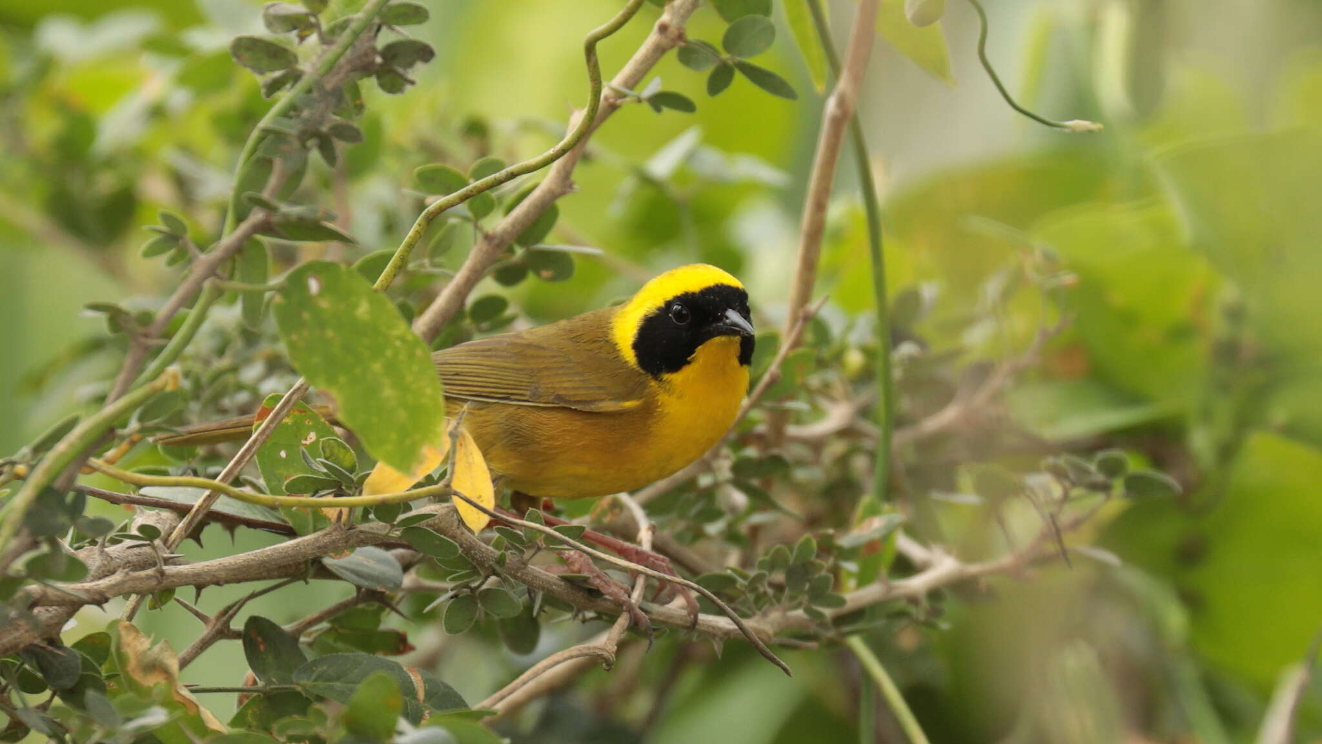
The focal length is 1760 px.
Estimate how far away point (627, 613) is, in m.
0.275
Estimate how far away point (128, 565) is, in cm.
25.1
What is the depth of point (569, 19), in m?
0.478
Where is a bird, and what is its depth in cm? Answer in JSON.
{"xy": [596, 391], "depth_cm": 37.1}
